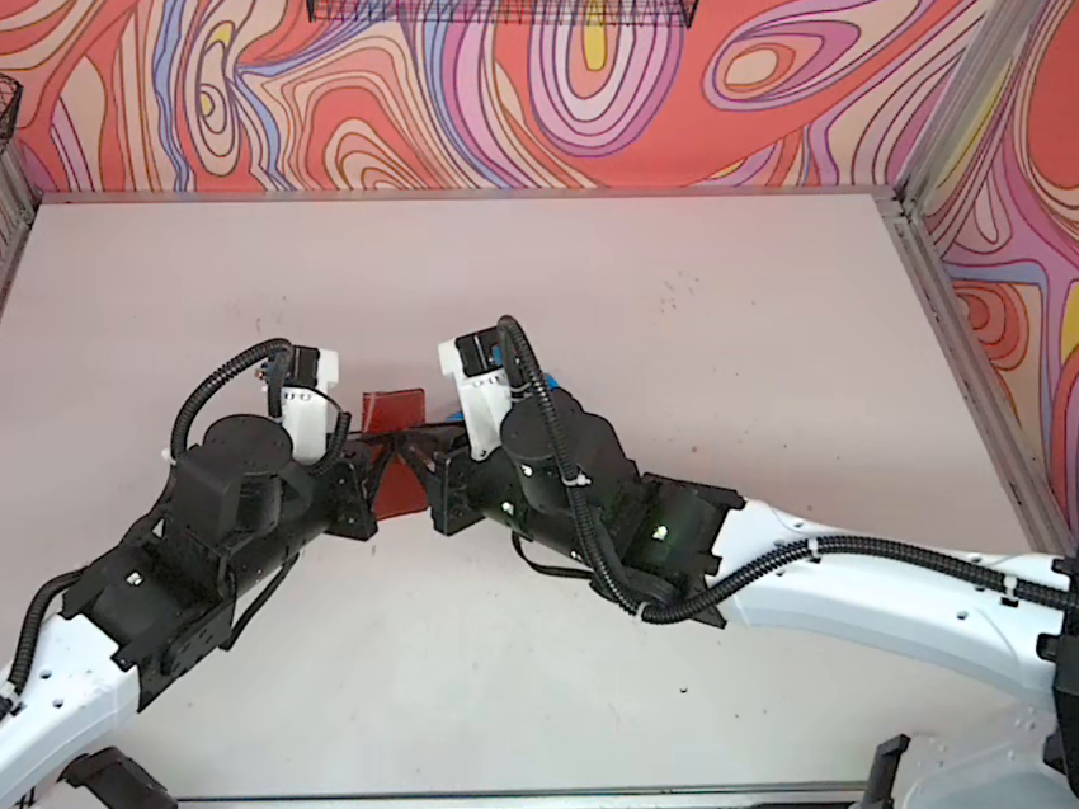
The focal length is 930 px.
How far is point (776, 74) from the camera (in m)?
1.158
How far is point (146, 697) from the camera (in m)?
0.553
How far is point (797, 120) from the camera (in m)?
1.205
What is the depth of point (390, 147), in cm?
123.6
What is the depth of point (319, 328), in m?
1.086
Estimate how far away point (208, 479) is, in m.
0.556
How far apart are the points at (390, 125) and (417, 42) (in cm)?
12.4
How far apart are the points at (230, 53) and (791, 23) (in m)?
0.667
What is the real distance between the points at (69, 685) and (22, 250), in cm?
82.4
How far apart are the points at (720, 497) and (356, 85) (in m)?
0.742
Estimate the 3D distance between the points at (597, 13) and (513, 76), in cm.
12.9
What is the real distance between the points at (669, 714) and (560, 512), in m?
0.345
